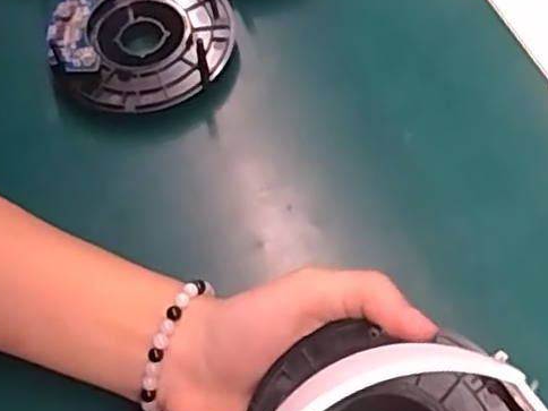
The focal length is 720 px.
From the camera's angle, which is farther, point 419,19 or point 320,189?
point 419,19

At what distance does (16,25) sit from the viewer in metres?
0.41

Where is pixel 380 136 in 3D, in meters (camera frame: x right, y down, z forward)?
(0.057, -0.037, 0.385)

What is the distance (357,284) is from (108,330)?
3.96 inches

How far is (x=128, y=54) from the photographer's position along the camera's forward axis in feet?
1.30

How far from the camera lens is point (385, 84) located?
1.317ft

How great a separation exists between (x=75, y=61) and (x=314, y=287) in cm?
20.1

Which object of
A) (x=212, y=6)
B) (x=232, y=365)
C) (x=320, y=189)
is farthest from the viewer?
(x=212, y=6)

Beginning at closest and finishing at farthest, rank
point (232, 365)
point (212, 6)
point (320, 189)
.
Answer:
point (232, 365), point (320, 189), point (212, 6)

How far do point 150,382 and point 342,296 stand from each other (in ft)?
0.27

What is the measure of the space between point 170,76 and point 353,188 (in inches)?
4.52

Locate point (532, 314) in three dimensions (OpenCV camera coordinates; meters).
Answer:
(0.116, 0.048, 0.331)

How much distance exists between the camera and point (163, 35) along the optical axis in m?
0.40

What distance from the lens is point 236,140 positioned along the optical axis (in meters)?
0.39

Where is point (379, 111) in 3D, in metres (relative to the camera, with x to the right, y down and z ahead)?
(0.057, -0.052, 0.393)

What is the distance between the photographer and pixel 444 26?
0.42 meters

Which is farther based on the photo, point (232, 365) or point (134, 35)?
point (134, 35)

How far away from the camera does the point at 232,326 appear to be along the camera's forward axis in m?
0.27

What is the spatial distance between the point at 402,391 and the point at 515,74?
0.21 meters

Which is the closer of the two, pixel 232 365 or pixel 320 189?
pixel 232 365

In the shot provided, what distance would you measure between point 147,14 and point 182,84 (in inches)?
2.22

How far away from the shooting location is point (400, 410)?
0.871 feet

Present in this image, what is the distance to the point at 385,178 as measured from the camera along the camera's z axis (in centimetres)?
37.2
